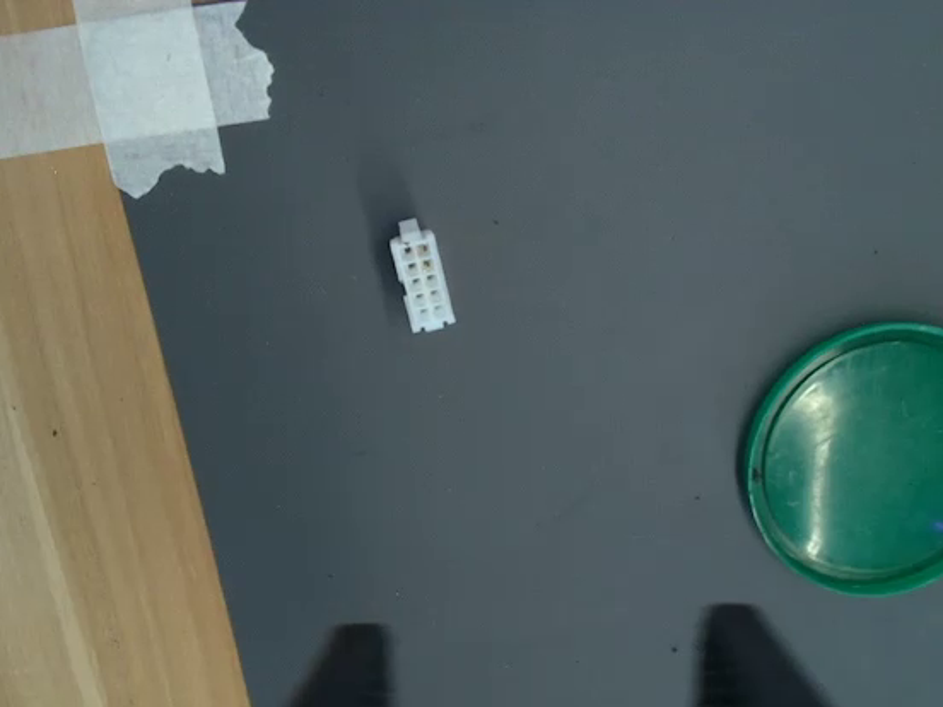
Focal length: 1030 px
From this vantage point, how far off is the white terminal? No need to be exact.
The depth of the white terminal is 11in.
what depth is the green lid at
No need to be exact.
The green lid is at a depth of 13in.
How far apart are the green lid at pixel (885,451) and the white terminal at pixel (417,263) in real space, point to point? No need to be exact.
The distance from the green lid at pixel (885,451) to the white terminal at pixel (417,263) is 6in.
